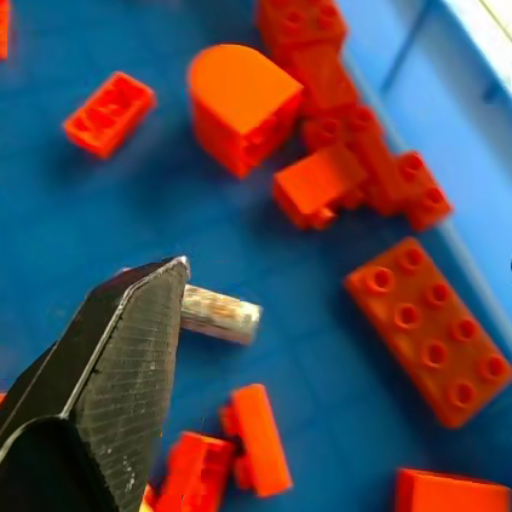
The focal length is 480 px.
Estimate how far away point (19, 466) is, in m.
0.05
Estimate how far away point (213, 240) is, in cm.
17.0
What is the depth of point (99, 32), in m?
0.19
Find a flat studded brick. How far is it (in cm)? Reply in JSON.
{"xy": [430, 331], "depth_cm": 15.8}
